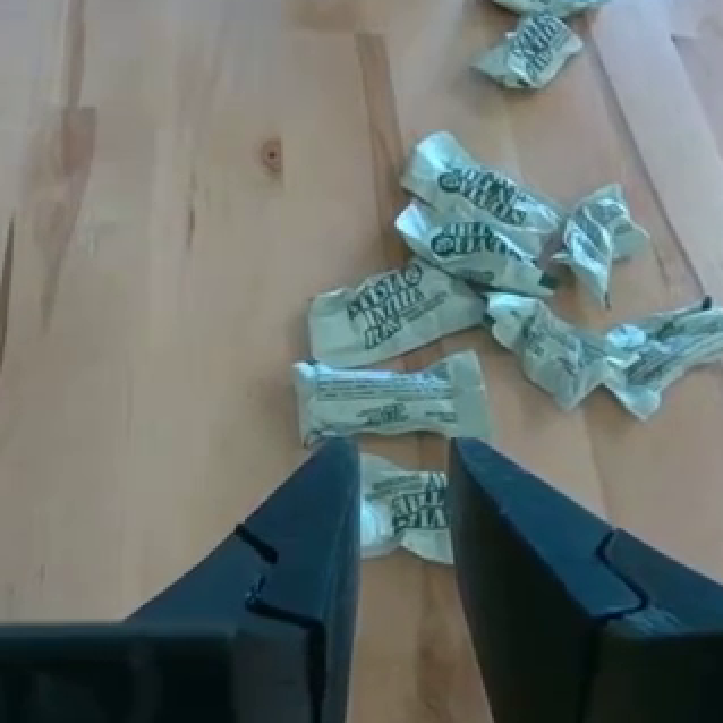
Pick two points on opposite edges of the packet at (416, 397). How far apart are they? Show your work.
Actual size: about 5.4 cm
Endpoints: (297, 406), (483, 393)
Size in pixels = sqrt((483 - 297)^2 + (406 - 393)^2) = 186 px
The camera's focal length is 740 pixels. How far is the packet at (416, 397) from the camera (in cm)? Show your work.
Distance from the camera = focal length * actual size / size in pixels = 740 * 5.4 / 186 = 21.5 cm
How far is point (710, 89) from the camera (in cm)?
31.1
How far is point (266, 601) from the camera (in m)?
0.061
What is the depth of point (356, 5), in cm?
30.4
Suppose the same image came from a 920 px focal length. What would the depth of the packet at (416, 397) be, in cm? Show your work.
Distance from the camera = focal length * actual size / size in pixels = 920 * 5.4 / 186 = 26.7 cm
